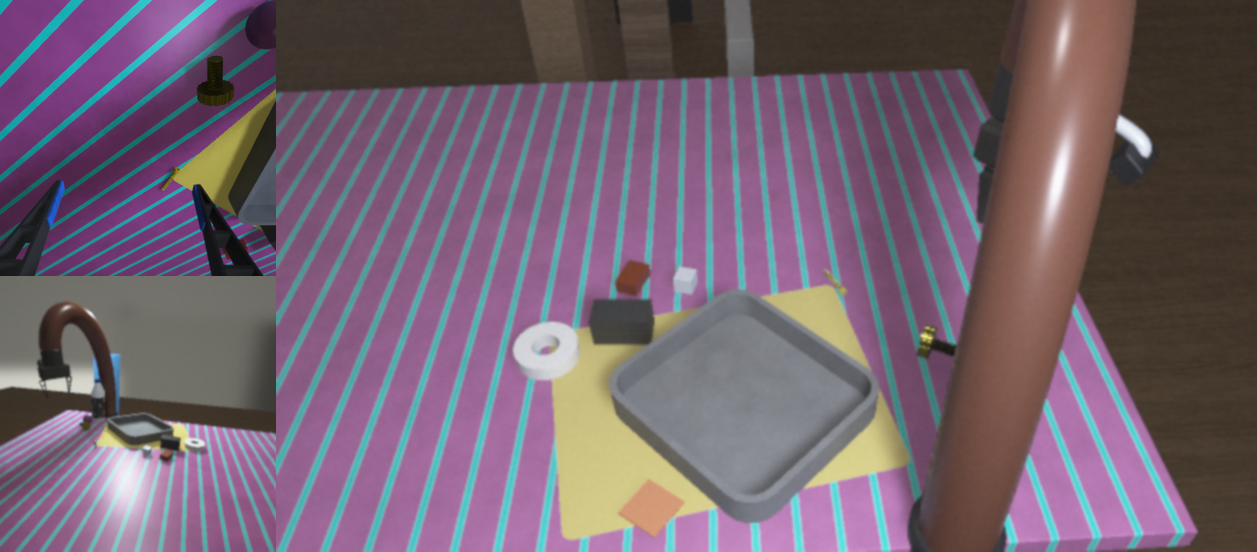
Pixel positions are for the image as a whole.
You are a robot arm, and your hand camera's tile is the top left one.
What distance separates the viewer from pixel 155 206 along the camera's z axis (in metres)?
0.40

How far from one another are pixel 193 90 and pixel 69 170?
19.9 centimetres

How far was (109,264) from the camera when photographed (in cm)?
50.2

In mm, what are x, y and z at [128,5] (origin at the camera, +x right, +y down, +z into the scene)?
(-9, -124, 222)

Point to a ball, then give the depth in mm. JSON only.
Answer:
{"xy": [271, 24], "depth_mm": 206}

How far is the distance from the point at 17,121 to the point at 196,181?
10.43 inches

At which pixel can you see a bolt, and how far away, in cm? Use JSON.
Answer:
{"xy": [215, 84], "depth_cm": 25.1}

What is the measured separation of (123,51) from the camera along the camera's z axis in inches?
9.71

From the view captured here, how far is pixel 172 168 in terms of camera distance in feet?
1.16

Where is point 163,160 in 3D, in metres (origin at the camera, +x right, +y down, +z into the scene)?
(0.036, 0.032, 0.343)

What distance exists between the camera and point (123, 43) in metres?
0.24

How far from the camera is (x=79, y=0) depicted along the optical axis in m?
0.22

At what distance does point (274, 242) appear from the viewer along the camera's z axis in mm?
430

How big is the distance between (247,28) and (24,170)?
315mm

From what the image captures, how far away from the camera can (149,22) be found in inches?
9.14
